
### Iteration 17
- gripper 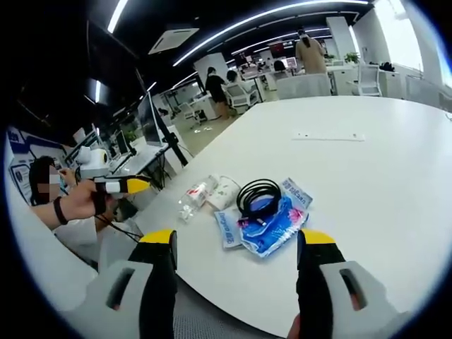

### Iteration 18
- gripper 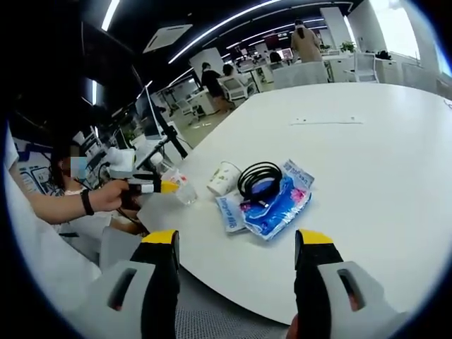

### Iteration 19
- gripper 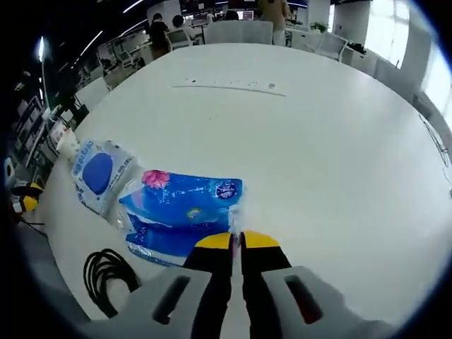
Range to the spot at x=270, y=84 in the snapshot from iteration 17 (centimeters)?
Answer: 498.6
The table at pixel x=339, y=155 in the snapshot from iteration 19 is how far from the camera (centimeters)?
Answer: 18.1
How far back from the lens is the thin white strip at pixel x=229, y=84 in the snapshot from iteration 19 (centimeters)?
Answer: 30.6
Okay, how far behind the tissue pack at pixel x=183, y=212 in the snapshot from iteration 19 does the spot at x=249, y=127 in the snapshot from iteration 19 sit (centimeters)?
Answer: 9.0
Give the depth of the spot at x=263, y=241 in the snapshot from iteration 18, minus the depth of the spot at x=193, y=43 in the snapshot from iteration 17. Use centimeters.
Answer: -308.9
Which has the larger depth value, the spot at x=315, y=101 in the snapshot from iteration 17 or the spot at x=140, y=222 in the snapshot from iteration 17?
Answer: spot at x=315, y=101 in the snapshot from iteration 17
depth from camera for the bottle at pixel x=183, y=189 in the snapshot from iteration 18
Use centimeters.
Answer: 37.8
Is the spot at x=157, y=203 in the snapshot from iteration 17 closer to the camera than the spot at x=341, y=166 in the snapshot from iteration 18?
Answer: No.
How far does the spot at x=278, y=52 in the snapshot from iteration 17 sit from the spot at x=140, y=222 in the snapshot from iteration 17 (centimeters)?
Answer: 368.0
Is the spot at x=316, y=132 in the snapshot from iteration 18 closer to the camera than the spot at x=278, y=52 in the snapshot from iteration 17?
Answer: Yes.
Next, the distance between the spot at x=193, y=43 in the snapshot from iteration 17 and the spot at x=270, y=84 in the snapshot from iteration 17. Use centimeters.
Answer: 318.9
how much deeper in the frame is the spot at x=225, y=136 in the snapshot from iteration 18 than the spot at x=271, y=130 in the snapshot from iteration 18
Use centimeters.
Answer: 13.5
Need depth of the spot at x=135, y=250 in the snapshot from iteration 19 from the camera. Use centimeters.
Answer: 12.4
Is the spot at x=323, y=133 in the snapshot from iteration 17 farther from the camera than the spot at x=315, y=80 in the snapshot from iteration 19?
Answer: Yes.
